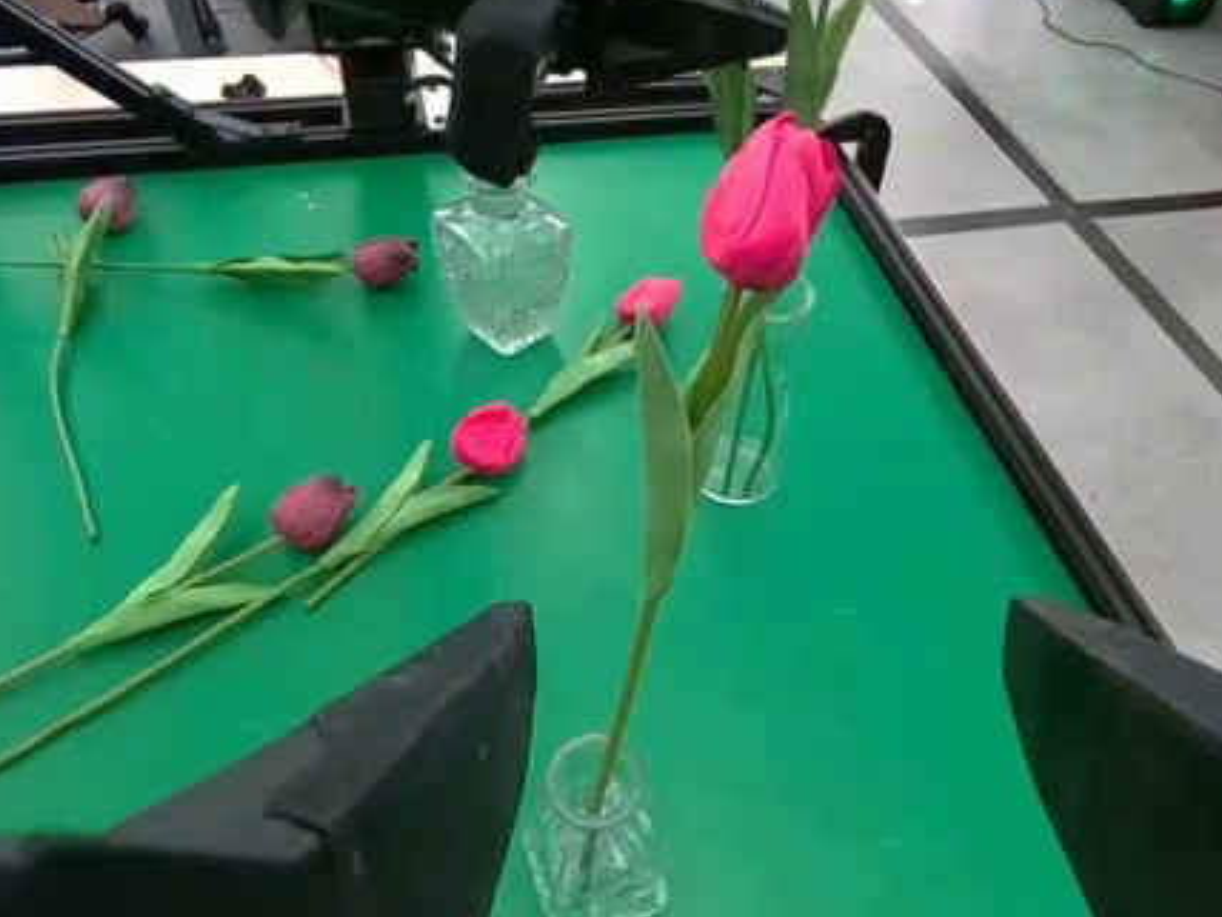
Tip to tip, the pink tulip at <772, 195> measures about 4.3cm.
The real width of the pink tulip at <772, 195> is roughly 2.9cm.
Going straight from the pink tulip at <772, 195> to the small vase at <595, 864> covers 27.8cm.
